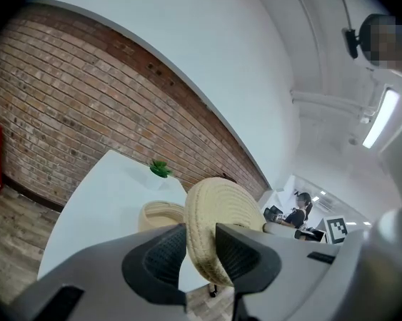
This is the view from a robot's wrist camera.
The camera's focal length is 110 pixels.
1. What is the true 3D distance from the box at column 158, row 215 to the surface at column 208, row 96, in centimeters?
82.2 cm.
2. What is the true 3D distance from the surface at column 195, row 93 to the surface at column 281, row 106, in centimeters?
130.5 cm.
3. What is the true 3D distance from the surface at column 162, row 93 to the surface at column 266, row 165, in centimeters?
177.3 cm.
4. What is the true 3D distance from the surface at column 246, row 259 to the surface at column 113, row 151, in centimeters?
88.6 cm.
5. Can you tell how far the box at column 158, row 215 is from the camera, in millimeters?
362 mm.
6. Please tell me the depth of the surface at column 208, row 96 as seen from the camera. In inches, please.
29.5 in.
